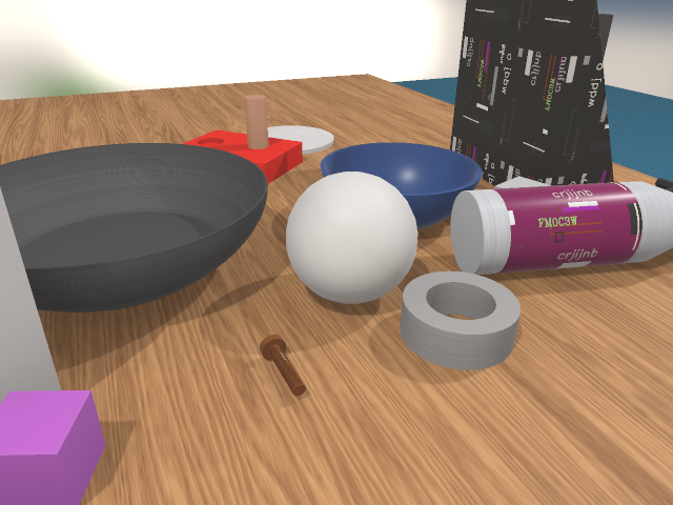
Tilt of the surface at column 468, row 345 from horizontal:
90°
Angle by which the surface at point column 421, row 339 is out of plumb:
0°
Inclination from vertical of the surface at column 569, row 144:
0°
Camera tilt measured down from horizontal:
28°
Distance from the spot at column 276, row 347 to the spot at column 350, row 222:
64mm
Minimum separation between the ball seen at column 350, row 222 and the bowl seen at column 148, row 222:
17mm
